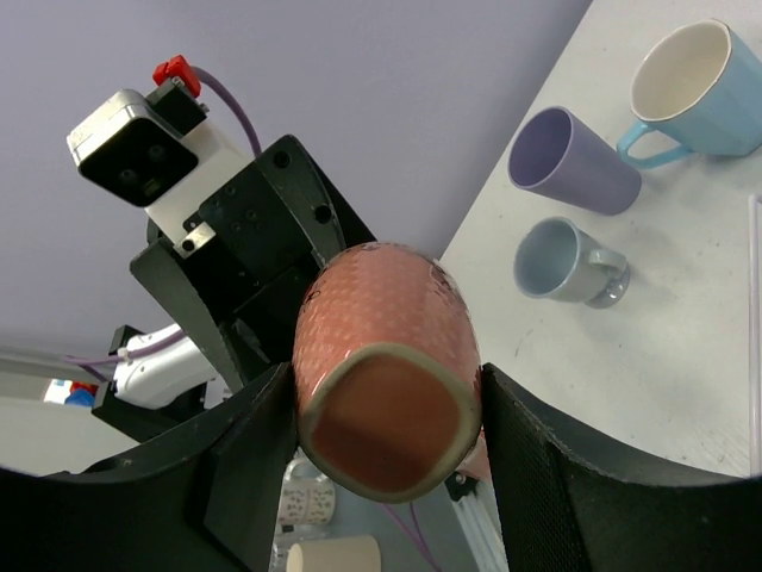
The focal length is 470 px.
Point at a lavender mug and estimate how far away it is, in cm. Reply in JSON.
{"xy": [572, 161], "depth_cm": 44.4}
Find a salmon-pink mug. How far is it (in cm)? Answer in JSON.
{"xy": [381, 322], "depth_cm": 12.3}
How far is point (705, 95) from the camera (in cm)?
35.0
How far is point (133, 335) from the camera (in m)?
0.474
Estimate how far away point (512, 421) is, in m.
0.094
